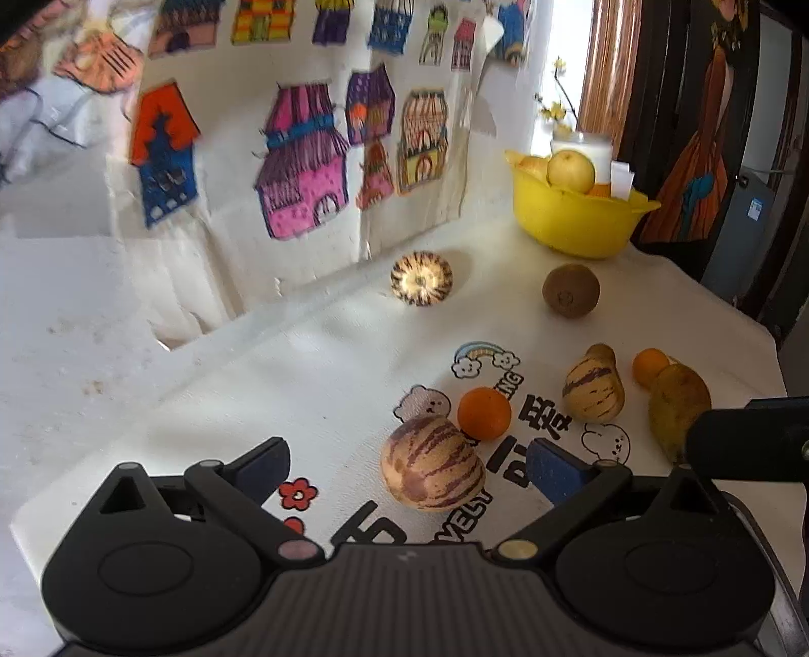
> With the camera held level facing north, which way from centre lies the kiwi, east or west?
east
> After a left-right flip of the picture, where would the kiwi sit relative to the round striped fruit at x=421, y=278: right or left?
left
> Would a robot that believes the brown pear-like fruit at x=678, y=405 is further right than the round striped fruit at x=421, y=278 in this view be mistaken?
no
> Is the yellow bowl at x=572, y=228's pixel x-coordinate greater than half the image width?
yes
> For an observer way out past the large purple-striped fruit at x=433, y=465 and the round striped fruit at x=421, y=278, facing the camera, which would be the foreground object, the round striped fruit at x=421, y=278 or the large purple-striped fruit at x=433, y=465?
the round striped fruit
